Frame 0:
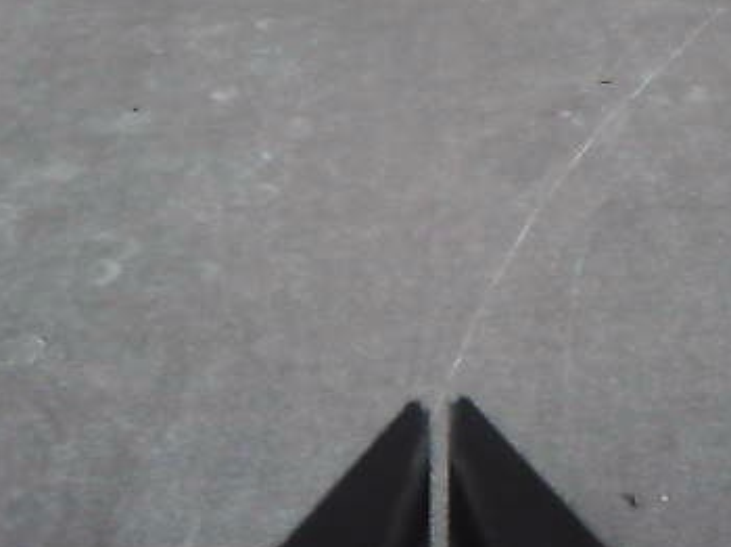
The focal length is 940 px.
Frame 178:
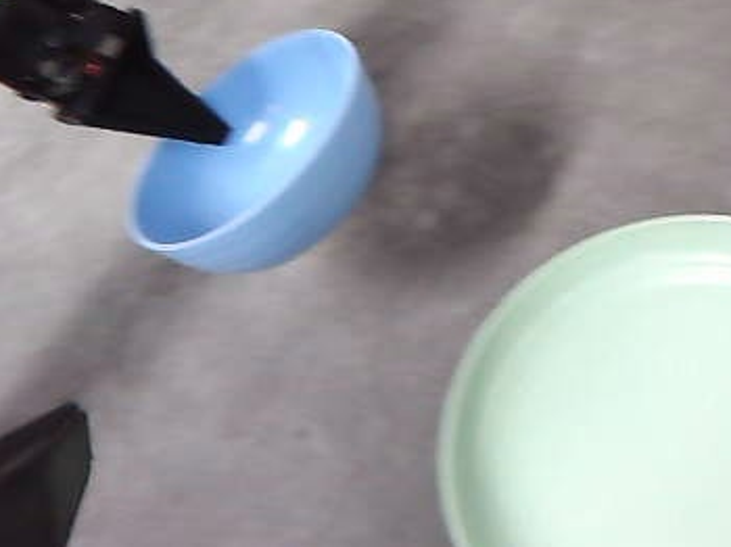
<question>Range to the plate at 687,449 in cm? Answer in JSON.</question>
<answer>{"value_cm": 39.2}</answer>
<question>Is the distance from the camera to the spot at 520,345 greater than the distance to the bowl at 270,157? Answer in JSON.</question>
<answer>{"value": false}</answer>
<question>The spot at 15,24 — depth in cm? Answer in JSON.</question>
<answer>{"value_cm": 40.9}</answer>
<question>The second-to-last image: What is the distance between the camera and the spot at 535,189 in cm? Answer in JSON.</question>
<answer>{"value_cm": 38.1}</answer>
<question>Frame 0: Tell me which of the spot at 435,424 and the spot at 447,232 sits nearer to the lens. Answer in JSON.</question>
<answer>{"value": "spot at 435,424"}</answer>
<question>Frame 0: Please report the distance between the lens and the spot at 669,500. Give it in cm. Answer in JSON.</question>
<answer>{"value_cm": 25.7}</answer>
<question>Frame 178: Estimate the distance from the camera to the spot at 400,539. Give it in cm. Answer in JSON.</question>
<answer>{"value_cm": 44.0}</answer>
